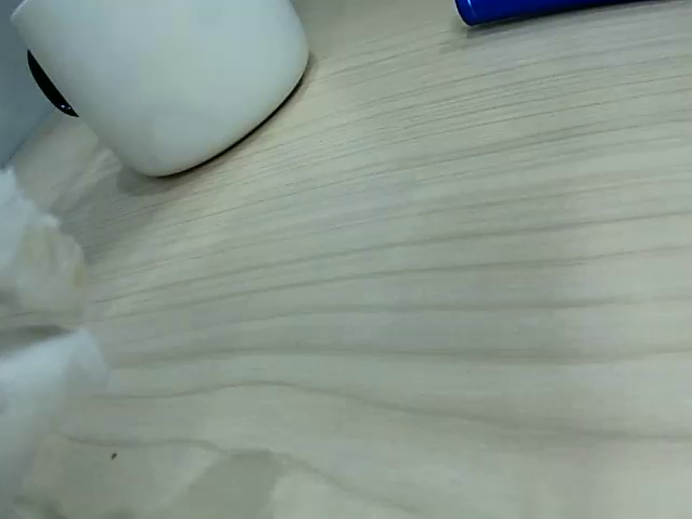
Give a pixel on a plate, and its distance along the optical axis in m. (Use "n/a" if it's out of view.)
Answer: n/a
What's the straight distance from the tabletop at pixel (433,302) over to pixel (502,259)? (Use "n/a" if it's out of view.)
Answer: The direct distance between the tabletop at pixel (433,302) and pixel (502,259) works out to 0.014 m.
